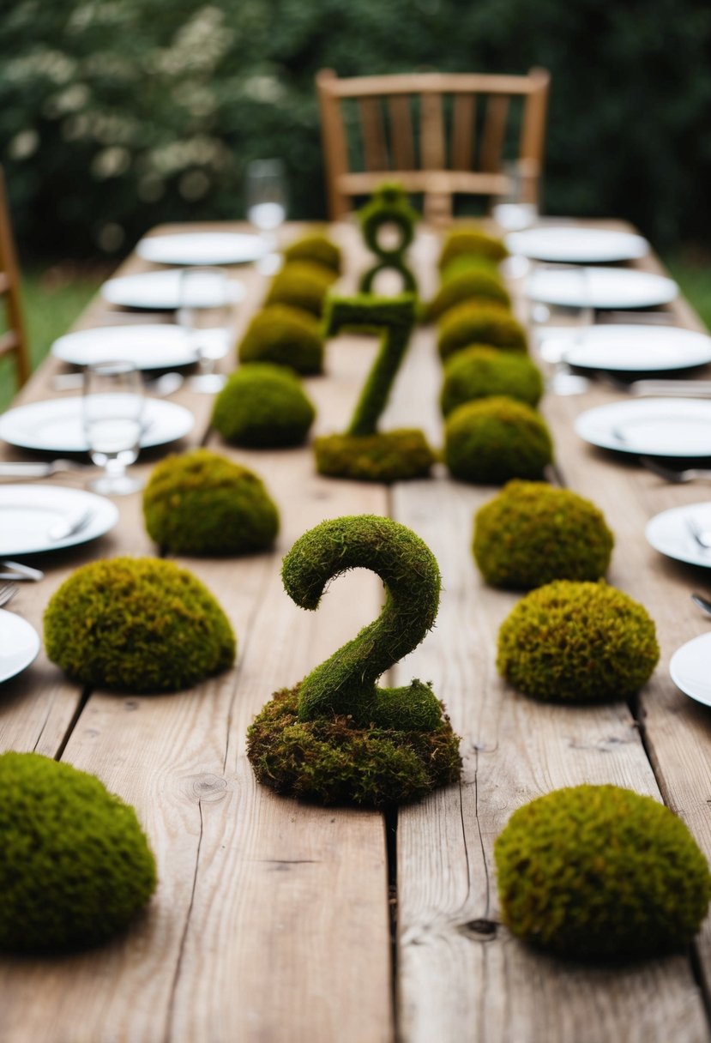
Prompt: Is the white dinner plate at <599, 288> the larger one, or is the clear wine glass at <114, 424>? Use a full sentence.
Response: Of the white dinner plate at <599, 288> and the clear wine glass at <114, 424>, the object with the longer maximum extent is the white dinner plate.

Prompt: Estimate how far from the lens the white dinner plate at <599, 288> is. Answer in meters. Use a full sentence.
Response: The distance from the camera to the white dinner plate at <599, 288> is 2.90 meters.

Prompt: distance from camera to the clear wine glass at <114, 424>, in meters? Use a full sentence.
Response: The clear wine glass at <114, 424> has a depth from the camera of 2.07 meters.

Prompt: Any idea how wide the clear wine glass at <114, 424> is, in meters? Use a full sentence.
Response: The real-world width of the clear wine glass at <114, 424> is close to 0.07 meters.

